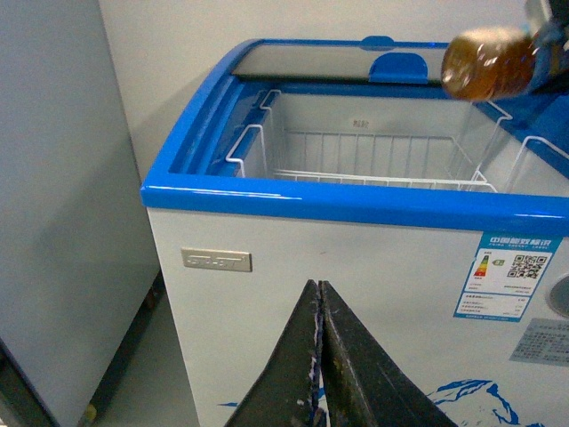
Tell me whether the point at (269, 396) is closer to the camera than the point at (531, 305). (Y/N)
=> Y
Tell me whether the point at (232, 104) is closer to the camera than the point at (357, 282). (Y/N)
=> N
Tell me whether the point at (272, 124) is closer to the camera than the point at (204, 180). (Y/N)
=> N
